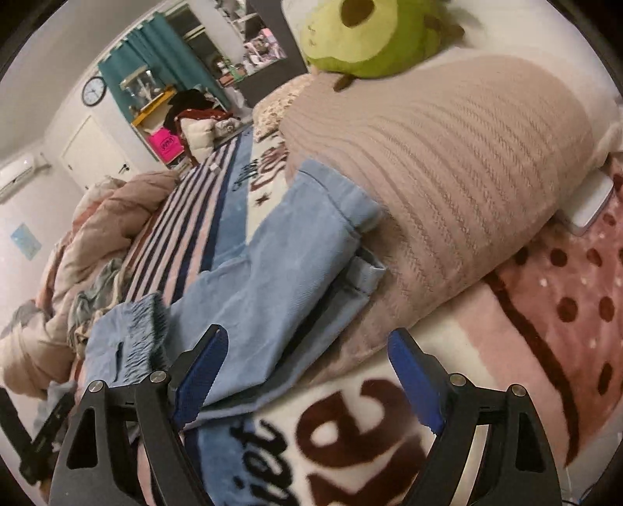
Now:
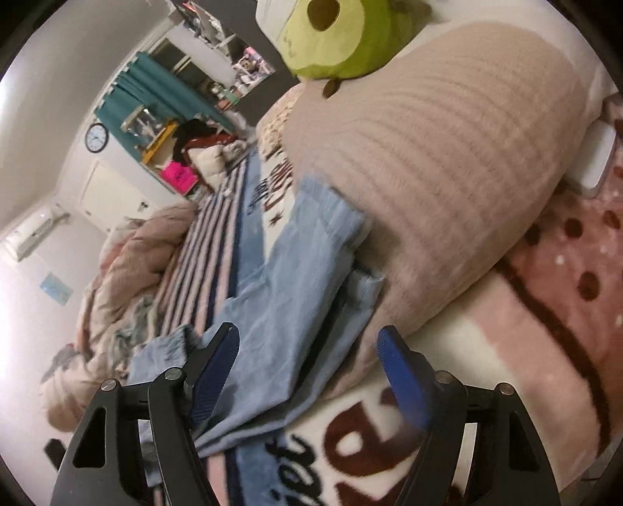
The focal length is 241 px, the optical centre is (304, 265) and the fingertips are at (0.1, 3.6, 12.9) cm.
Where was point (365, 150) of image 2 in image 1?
[381, 146]
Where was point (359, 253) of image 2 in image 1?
[365, 240]
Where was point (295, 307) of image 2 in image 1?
[281, 287]
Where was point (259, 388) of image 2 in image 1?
[232, 367]
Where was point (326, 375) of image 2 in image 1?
[309, 361]
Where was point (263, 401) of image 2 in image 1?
[236, 382]
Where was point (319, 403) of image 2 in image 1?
[295, 389]
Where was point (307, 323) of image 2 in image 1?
[299, 304]
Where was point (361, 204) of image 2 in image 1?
[373, 194]
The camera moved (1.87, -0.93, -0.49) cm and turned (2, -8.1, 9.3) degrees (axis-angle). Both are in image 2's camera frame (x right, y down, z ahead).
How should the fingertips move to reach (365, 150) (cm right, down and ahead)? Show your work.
Same point in image 1: (381, 146)
Lens distortion: significant, but it mostly cancels in the depth
Without the rotation = (381, 146) rotated by (-2, 8.1, -9.3) degrees = (398, 137)
Disparity in x = 398 − 365 = 33 px
Pixels from centre = 398 − 304 = 94 px
Depth = (focal length × move right − pixels from centre × move ahead) / disparity = (241 × 1.87 − 94 × (-0.49)) / 33 = (450.67 − (-46.06)) / 33 = 496.73 / 33 = 15.1 cm
Right of the camera ≈ 4.3 cm
Down from the camera ≈ -8.1 cm
Offset = (right, down, depth) − fingertips = (4.3, -8.1, 15.1) − (0.1, 3.6, 12.9) = (4.2, -11.7, 2.2) cm
Between the fingers? no
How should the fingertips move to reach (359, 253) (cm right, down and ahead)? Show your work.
Same point in image 1: (365, 240)
Lens distortion: small
Without the rotation = (365, 240) rotated by (-2, 8.1, -9.3) degrees = (398, 235)
Disparity in x = 398 − 359 = 39 px
Pixels from centre = 398 − 304 = 94 px
Depth = (focal length × move right − pixels from centre × move ahead) / disparity = (241 × 1.87 − 94 × (-0.49)) / 39 = (450.67 − (-46.06)) / 39 = 496.73 / 39 = 12.7 cm
Right of the camera = (x − centre x) × depth / focal length = (359 − 304) × 12.7 / 241 = 2.9 cm
Down from the camera = (y − centre y) × depth / focal length = (253 − 265) × 12.7 / 241 = -0.6 cm
Offset = (right, down, depth) − fingertips = (2.9, -0.6, 12.7) − (0.1, 3.6, 12.9) = (2.8, -4.2, -0.2) cm
Between the fingers? no
